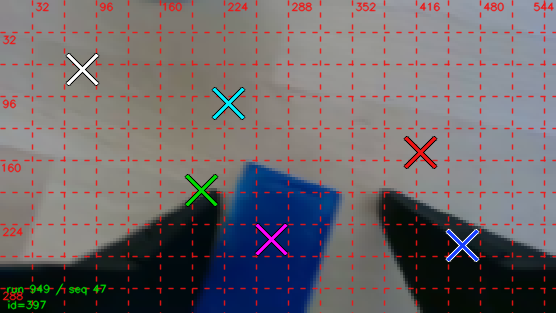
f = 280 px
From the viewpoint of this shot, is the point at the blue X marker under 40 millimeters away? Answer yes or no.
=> no
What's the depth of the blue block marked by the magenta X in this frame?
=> 87 millimeters
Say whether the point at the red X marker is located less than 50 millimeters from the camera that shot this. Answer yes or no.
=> no
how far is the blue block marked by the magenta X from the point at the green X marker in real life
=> 34 millimeters
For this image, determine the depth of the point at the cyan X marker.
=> 110 millimeters
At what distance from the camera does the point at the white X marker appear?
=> 109 millimeters
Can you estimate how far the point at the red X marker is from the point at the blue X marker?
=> 52 millimeters
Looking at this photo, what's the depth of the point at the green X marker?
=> 104 millimeters
